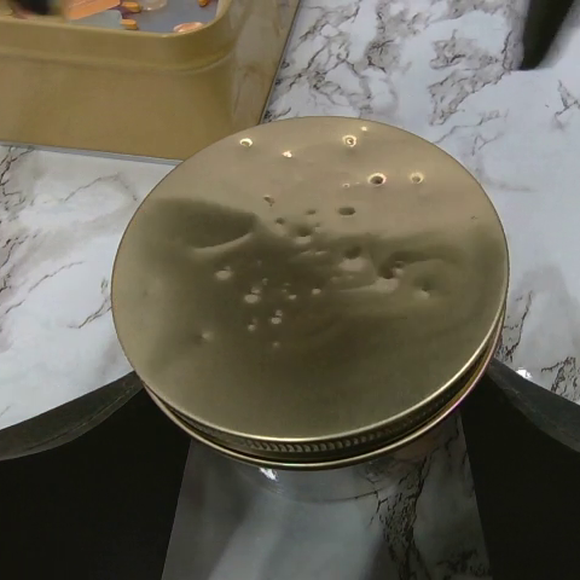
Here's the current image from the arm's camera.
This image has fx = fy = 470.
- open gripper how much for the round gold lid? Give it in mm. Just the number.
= 77
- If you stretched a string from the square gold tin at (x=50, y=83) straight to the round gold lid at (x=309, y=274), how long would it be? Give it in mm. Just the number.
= 148
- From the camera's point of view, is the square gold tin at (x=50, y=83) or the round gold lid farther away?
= square gold tin
